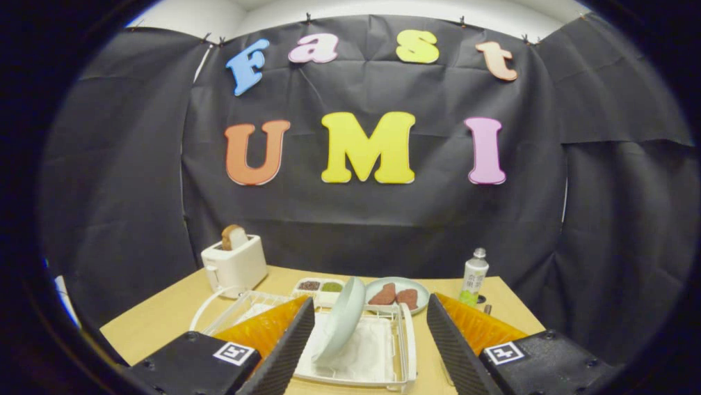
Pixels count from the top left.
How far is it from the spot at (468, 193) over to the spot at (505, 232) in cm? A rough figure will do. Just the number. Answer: 25
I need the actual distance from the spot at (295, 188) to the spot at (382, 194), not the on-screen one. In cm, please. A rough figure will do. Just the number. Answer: 33
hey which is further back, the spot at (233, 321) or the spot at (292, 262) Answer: spot at (292, 262)
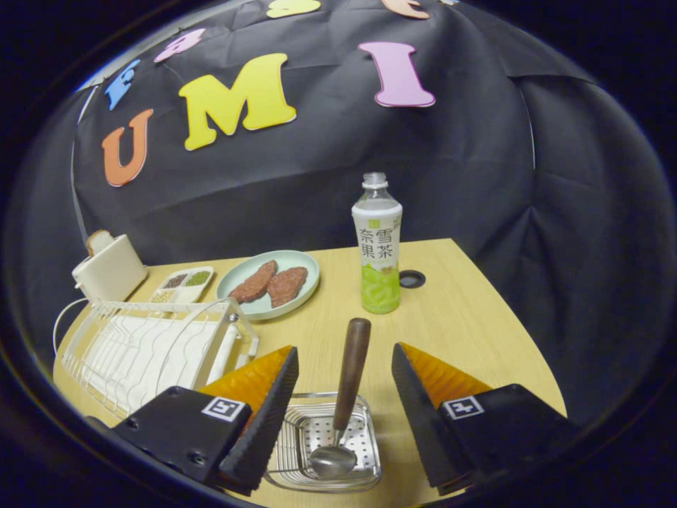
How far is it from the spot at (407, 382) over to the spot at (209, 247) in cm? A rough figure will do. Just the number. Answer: 70
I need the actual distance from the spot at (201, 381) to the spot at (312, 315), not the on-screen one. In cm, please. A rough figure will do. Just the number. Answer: 20
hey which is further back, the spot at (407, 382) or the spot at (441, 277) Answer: spot at (441, 277)
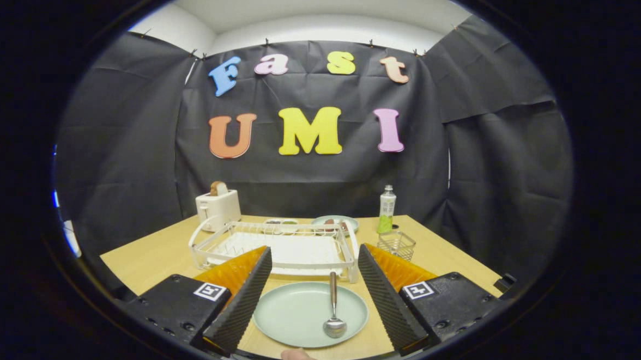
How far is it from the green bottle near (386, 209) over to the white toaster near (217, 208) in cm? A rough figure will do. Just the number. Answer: 61
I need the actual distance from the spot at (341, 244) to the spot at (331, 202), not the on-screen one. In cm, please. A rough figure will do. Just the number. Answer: 46
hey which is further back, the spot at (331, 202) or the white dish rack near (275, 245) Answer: spot at (331, 202)
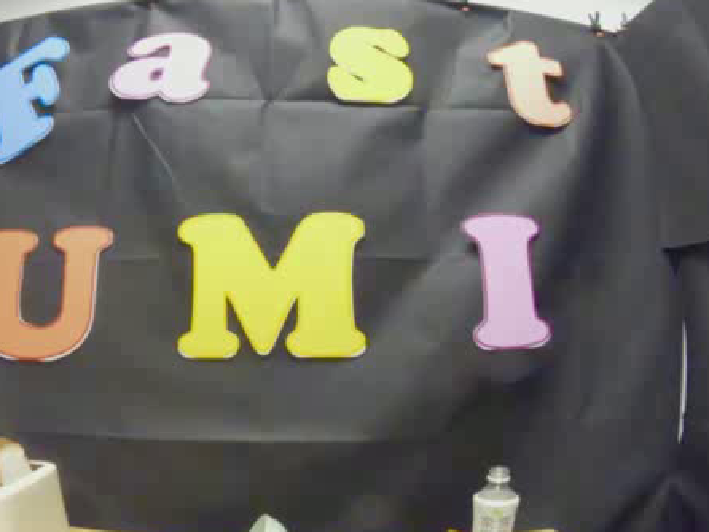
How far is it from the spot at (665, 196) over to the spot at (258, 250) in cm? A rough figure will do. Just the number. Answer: 90
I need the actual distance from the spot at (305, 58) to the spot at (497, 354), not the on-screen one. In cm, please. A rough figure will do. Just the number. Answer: 83
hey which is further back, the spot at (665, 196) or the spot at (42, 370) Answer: spot at (665, 196)
